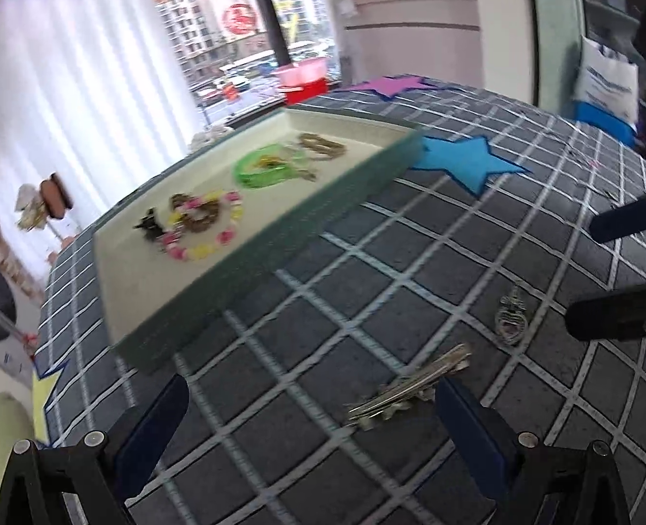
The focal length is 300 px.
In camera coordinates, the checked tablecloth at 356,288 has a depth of 172 millimeters.
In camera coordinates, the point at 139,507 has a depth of 95 millimeters.
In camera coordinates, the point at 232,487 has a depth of 104 millimeters.
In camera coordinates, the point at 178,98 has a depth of 1417 millimeters.
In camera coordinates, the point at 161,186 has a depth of 298 millimeters.
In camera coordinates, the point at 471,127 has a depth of 303 millimeters.
